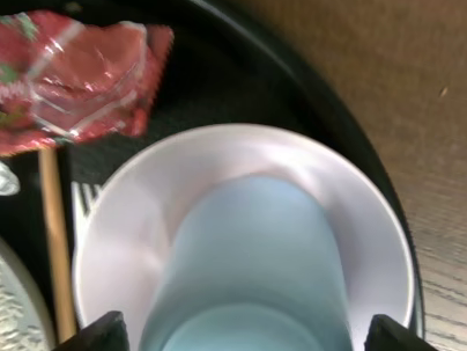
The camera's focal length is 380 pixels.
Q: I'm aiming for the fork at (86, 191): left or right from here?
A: It's left for the fork at (86, 191).
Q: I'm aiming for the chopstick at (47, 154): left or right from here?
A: It's left for the chopstick at (47, 154).
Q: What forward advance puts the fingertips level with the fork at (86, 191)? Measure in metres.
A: Approximately 0.089 metres.
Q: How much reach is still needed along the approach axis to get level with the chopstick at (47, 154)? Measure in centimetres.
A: Approximately 9.0 centimetres.
